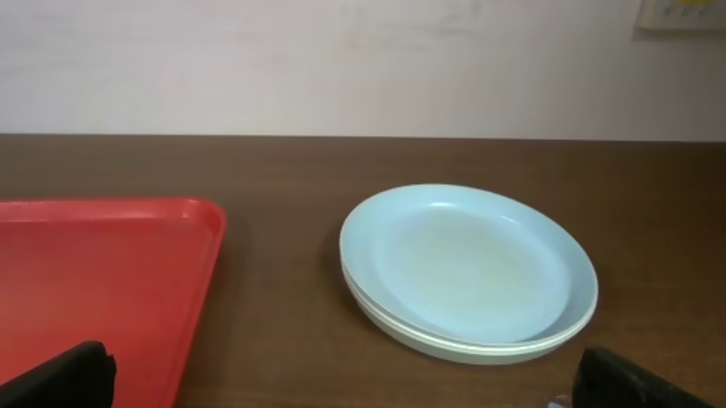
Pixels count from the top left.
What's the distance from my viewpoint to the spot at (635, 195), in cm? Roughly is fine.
The depth is 52cm.

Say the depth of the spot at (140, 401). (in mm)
It's 280mm away.

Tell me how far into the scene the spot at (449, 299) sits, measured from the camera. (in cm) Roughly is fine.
That's 36cm.

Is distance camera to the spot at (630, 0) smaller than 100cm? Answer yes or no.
Yes

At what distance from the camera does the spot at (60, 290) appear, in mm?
It's roughly 358mm from the lens.

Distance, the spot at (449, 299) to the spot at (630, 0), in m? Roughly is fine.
About 0.42m.

